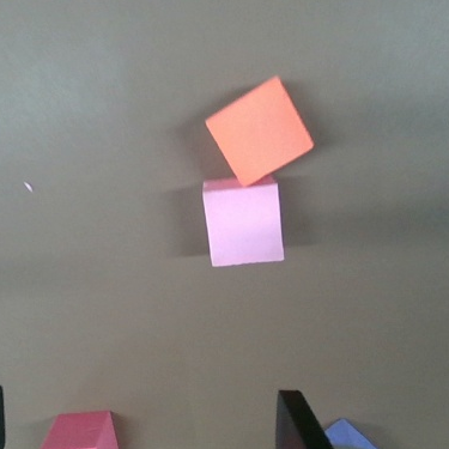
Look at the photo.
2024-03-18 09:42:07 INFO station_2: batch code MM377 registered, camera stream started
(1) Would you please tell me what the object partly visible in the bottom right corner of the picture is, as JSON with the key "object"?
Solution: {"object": "blue block"}
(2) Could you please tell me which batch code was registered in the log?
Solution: MM377
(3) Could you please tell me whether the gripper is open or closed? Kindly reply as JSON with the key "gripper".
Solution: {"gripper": "open"}
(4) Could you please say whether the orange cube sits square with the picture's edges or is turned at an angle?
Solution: Turned at an angle
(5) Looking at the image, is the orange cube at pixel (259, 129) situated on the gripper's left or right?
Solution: Right.
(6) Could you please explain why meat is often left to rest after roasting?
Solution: Resting helps the meat hold on to its juices, so less runs out when it is carved.
